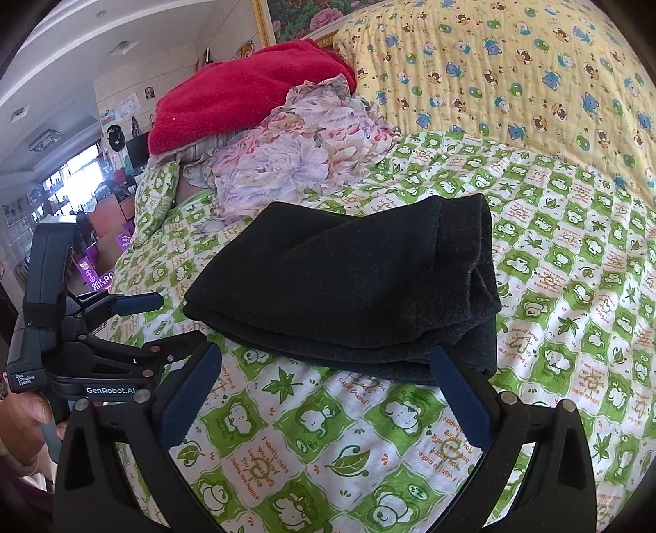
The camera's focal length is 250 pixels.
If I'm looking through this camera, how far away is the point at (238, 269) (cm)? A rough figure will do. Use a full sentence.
The estimated depth of the point at (238, 269) from the camera is 22 centimeters.
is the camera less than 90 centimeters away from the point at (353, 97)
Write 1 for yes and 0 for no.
1
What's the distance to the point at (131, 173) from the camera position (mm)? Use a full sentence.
From the lens, the point at (131, 173) is about 1904 millimeters away.
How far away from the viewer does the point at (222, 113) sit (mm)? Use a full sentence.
In camera coordinates, the point at (222, 113) has a depth of 416 millimeters.
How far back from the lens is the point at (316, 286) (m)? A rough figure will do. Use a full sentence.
The camera sees the point at (316, 286) at a depth of 0.17 meters.
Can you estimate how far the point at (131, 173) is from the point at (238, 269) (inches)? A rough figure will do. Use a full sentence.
Measured in 3D, the distance from the point at (238, 269) to the point at (131, 173) is 109 inches.
